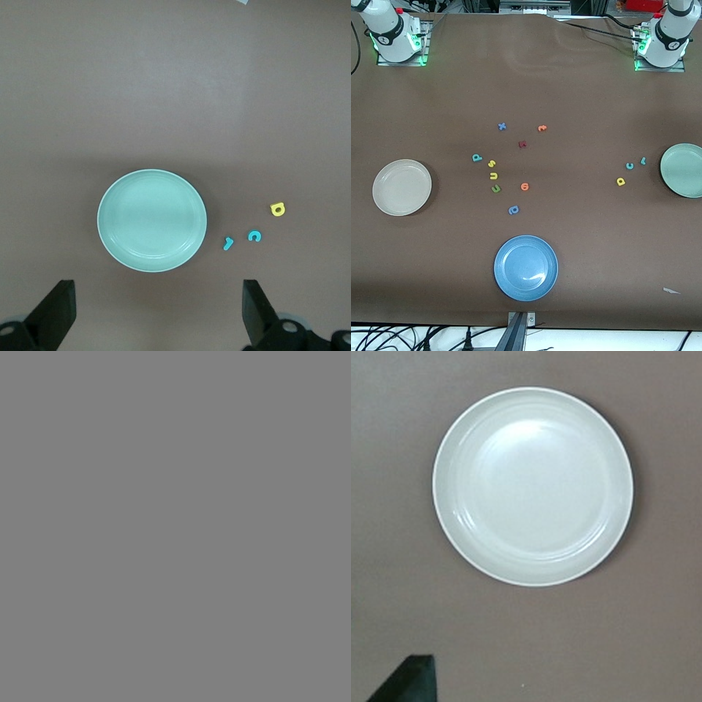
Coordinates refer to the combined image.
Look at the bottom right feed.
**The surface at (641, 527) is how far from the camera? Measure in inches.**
21.3 in

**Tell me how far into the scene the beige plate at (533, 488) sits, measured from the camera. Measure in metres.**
0.554 m

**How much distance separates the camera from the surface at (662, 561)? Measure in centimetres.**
54.5 cm

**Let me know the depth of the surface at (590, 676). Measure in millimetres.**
591 mm

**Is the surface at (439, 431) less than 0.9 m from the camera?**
yep

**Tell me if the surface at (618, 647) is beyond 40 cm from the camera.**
yep

